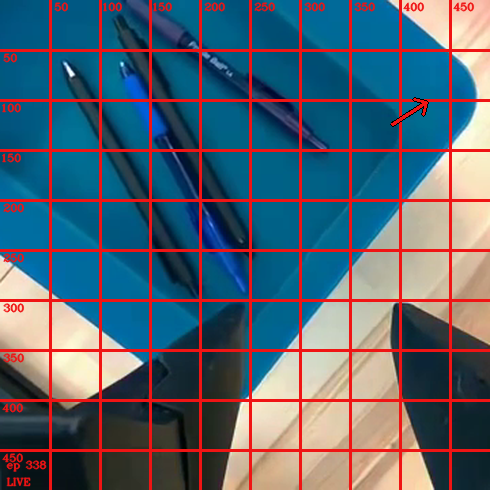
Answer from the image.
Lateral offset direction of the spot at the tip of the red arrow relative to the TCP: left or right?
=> Right.
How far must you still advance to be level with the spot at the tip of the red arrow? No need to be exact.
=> 6 inches.
